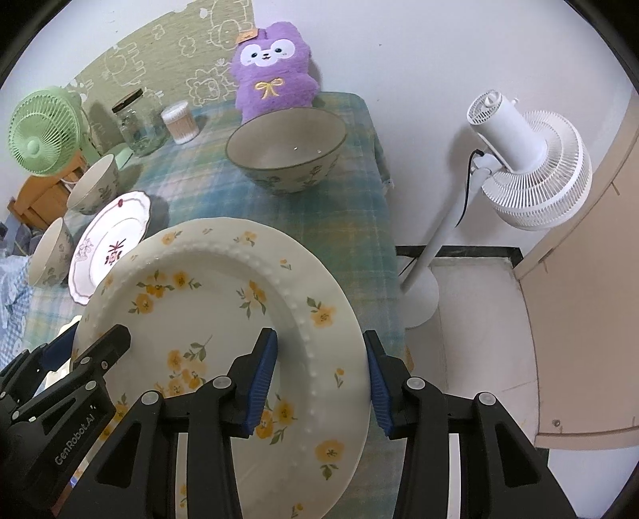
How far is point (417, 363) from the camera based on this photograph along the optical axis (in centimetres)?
82.4

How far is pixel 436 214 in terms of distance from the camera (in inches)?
29.26

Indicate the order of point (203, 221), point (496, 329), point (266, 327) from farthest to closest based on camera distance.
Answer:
point (496, 329), point (203, 221), point (266, 327)

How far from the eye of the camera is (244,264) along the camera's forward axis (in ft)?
0.42

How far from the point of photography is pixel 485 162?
0.36 metres

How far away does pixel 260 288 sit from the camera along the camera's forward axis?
12.8 centimetres

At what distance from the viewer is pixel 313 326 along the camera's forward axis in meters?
0.11

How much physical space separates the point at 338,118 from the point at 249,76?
198mm

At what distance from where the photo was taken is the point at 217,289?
0.469ft

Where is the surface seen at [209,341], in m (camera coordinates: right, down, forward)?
(-0.065, 0.041, 0.135)

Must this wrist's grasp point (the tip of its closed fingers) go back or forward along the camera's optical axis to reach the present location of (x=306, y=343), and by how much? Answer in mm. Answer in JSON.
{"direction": "back", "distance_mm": 26}

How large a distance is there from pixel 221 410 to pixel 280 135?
277 millimetres

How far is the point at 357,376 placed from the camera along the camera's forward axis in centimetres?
9.4

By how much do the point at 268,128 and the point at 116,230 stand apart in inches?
10.31

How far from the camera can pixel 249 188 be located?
0.28 m

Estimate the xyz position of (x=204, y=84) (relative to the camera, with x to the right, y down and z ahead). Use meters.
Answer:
(-0.238, -0.400, 0.363)

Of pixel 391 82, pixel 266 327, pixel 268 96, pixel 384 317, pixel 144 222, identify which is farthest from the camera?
pixel 391 82

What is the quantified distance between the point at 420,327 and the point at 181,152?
93.5 cm

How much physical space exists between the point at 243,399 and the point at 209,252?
0.09 metres

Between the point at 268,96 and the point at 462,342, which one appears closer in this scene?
the point at 268,96

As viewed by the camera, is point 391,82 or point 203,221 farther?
point 391,82

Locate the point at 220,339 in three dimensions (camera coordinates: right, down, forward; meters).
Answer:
(-0.057, 0.039, 0.134)

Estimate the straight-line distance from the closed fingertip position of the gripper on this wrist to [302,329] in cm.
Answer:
2.6

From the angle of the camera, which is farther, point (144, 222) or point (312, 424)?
point (144, 222)

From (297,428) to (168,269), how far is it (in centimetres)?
12.5

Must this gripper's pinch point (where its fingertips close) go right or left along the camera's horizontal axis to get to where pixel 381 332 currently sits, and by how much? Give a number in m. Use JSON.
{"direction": "right", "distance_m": 0.050}

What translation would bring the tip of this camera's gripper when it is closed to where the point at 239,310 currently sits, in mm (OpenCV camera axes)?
(-47, -15, 8)
